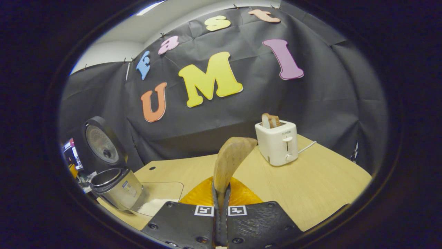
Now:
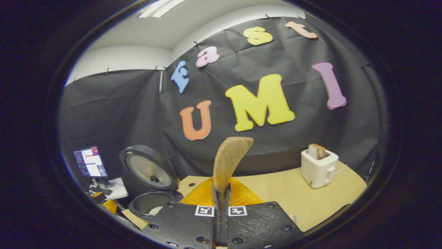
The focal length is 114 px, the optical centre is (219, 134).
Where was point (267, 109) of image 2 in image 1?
[215, 83]
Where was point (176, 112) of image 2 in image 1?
[138, 98]
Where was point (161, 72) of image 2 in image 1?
[128, 63]
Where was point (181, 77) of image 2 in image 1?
[144, 65]
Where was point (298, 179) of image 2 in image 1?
[256, 156]
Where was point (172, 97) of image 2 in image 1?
[135, 84]
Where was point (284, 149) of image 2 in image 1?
[234, 122]
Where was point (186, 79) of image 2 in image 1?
[148, 66]
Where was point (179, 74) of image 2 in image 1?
[142, 63]
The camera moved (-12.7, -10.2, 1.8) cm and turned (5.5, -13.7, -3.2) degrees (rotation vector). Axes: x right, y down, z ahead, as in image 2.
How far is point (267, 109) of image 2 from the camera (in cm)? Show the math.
In image 1: (215, 83)
Lens distortion: too large to triangulate
Estimated depth ≈ 55.9 cm
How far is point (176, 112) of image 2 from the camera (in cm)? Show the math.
In image 1: (138, 98)
Lens distortion: too large to triangulate
Estimated depth ≈ 97.9 cm
